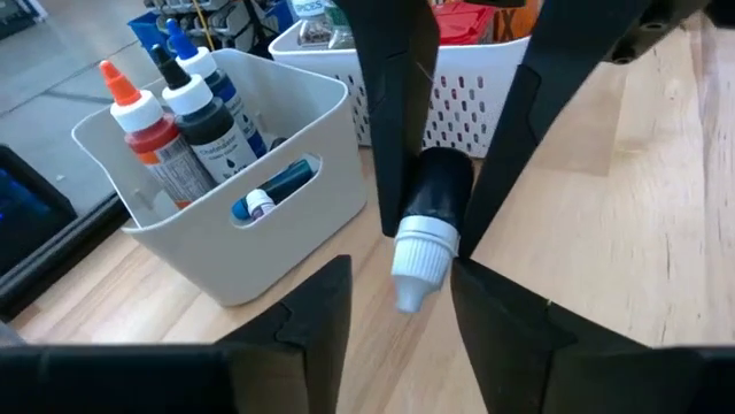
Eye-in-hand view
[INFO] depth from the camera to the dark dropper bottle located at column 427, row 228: 10.0 cm
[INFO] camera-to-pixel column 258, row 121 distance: 33.1 cm
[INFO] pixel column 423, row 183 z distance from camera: 10.3 cm
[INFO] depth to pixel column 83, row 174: 228.5 cm
